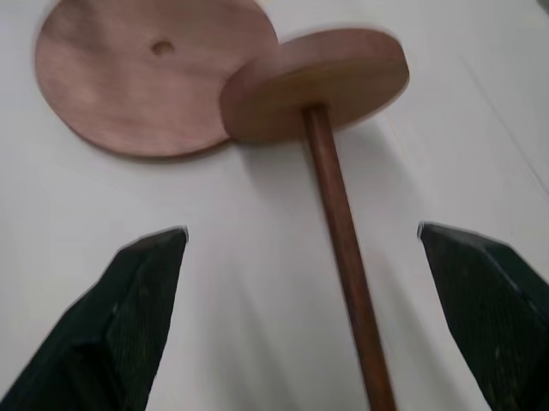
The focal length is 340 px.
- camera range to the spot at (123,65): 0.198m
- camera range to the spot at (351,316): 0.150m
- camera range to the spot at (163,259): 0.081m
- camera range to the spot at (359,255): 0.154m
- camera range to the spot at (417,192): 0.210m
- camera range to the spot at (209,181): 0.195m
